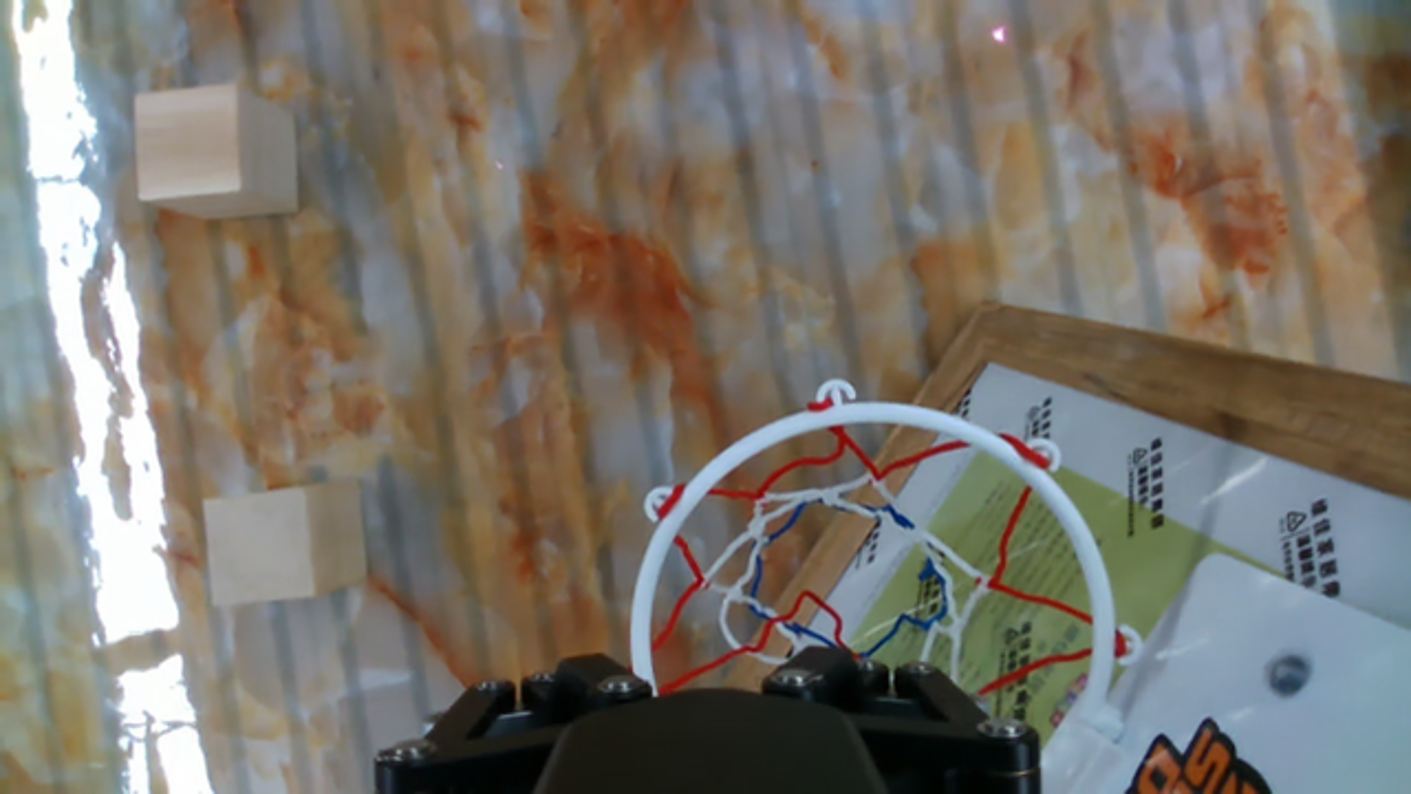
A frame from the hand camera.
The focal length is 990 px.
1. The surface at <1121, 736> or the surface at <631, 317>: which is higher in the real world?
the surface at <1121, 736>
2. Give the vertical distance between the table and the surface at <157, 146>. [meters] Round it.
0.06 m
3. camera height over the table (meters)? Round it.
0.56 m
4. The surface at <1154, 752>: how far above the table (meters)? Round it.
0.26 m
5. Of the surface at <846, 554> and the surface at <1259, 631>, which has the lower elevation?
the surface at <846, 554>
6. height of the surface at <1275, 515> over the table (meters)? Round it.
0.24 m
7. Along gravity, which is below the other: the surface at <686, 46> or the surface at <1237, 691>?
the surface at <686, 46>
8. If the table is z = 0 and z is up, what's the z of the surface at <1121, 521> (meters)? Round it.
0.18 m
